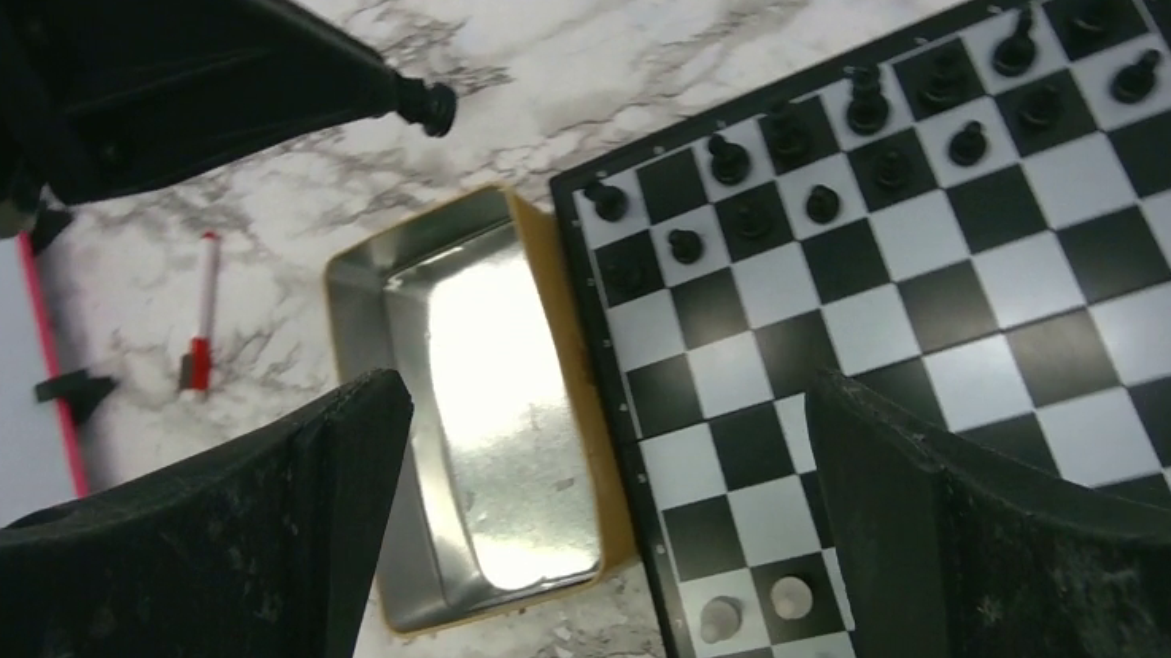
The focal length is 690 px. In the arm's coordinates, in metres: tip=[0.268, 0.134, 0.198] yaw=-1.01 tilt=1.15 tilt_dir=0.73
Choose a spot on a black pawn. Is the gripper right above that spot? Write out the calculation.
Black pawn: at (1136, 78)
Spot straight below the gripper: (755, 428)
Offset right in the image ≈ 0.160 m
Offset up in the image ≈ 0.129 m
Image right, in the arm's axes = (cos(yaw), sin(yaw)) = (cos(-1.01), sin(-1.01)) = (0.532, -0.847)
Image up, in the arm's axes = (-sin(yaw), cos(yaw)) = (0.847, 0.532)
Move = offset right · image right + offset up · image up = 0.160 · (0.532, -0.847) + 0.129 · (0.847, 0.532) = (0.194, -0.067) m
Goal = tip + move = (0.268, 0.134) + (0.194, -0.067) = (0.462, 0.067) m
Distance to move = √(0.194² + (-0.067)²) = 0.205 m
Lined up (within 0.02 m)? 0.205 ≥ 0.02, so no
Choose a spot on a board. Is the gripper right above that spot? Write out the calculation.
Board: at (1047, 290)
Spot straight below the gripper: (755, 428)
Offset right in the image ≈ 0.119 m
Offset up in the image ≈ 0.050 m
Image right, in the arm's axes = (cos(yaw), sin(yaw)) = (cos(-1.01), sin(-1.01)) = (0.532, -0.847)
Image up, in the arm's axes = (-sin(yaw), cos(yaw)) = (0.847, 0.532)
Move = offset right · image right + offset up · image up = 0.119 · (0.532, -0.847) + 0.050 · (0.847, 0.532) = (0.106, -0.074) m
Goal = tip + move = (0.268, 0.134) + (0.106, -0.074) = (0.374, 0.060) m
Distance to move = √(0.106² + (-0.074)²) = 0.129 m
Lined up (within 0.02 m)? 0.129 ≥ 0.02, so no
